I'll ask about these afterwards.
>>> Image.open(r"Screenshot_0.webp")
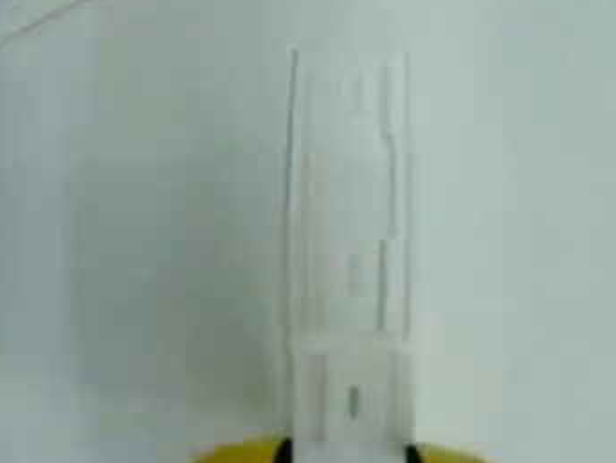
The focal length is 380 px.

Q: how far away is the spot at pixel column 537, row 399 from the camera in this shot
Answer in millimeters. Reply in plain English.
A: Its depth is about 118 millimeters.
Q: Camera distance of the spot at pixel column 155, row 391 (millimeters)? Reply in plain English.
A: About 126 millimeters from the camera.
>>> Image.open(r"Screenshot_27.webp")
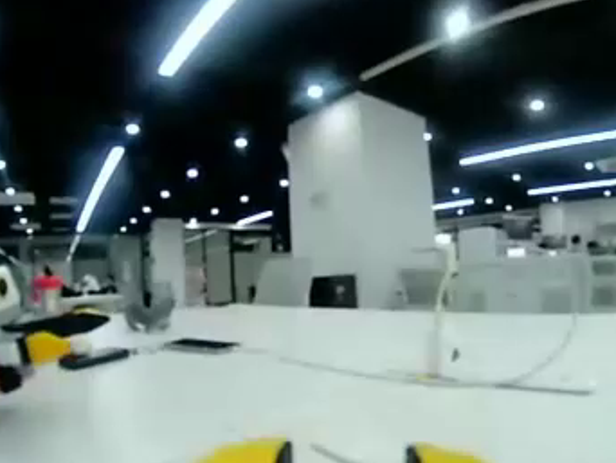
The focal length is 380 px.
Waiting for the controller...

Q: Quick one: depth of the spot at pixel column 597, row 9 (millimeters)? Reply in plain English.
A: Looks like 2029 millimeters.
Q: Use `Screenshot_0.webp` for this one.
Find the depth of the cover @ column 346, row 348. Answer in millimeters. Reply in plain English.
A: The cover @ column 346, row 348 sits about 122 millimeters away.
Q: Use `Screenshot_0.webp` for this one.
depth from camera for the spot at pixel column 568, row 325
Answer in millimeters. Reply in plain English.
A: Depth: 119 millimeters.
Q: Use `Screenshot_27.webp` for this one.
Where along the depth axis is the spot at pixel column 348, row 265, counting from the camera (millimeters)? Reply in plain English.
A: 3705 millimeters.
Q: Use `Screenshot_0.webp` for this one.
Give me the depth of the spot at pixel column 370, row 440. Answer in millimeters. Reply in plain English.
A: 111 millimeters from the camera.
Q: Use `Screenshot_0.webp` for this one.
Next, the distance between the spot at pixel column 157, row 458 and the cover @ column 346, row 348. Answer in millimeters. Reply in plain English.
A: Straight line: 91 millimeters.
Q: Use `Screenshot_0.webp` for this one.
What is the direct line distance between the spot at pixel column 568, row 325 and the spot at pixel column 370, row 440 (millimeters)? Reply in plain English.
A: I'd say 88 millimeters.
